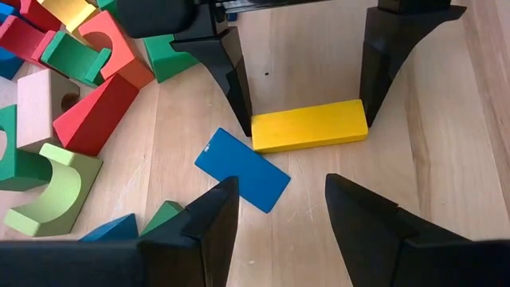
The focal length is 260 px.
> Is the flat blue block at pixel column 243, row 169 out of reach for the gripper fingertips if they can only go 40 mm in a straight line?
Yes
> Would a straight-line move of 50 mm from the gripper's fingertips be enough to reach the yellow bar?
No
